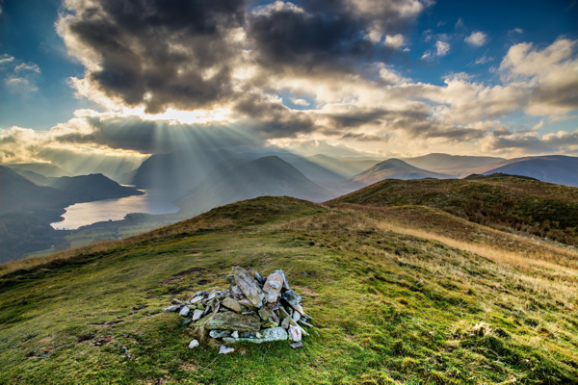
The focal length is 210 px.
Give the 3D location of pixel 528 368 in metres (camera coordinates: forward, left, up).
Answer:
(4.53, -5.05, -3.71)

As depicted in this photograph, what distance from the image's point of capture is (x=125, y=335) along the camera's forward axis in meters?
4.62

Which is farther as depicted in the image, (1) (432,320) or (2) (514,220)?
(2) (514,220)

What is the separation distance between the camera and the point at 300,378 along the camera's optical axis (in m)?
3.91

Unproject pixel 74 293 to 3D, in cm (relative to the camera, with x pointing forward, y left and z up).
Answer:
(877, 875, -411)

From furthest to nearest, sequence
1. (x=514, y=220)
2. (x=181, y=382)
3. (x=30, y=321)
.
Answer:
(x=514, y=220), (x=30, y=321), (x=181, y=382)

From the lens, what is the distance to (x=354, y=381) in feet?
13.0

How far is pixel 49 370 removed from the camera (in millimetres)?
3611

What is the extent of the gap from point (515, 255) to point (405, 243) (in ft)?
34.2

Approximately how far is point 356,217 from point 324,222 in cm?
701

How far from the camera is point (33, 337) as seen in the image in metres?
4.86

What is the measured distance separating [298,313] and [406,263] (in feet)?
30.6

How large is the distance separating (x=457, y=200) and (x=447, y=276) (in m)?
40.6

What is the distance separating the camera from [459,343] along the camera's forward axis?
520 cm

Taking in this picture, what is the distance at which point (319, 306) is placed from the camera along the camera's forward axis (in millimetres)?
6695

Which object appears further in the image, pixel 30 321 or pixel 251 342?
pixel 30 321

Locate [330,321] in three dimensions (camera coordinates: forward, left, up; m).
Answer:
(5.91, -1.15, -3.57)

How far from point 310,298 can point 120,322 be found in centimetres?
524

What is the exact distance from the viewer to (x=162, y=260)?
41.2 feet

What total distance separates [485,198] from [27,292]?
57957 millimetres

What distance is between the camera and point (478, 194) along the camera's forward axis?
42156mm

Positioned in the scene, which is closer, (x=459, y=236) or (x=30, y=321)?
(x=30, y=321)

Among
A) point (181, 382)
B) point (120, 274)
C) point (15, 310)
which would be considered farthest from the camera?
point (120, 274)
